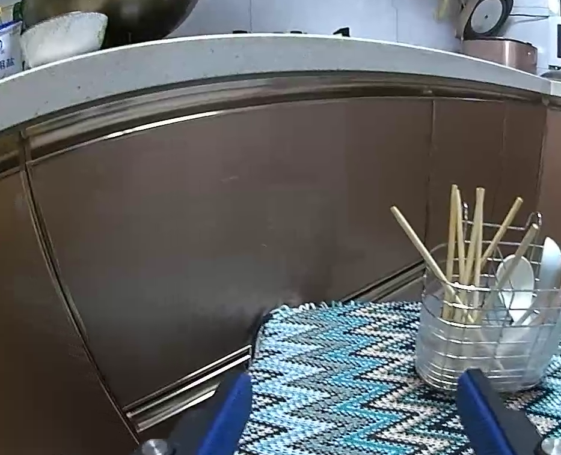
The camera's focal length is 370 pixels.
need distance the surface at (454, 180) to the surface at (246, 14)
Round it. 71 cm
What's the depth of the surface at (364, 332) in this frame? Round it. 41 cm
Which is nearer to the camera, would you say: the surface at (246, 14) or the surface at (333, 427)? the surface at (333, 427)
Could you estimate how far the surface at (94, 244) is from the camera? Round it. 33 cm
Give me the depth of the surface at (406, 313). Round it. 43 cm
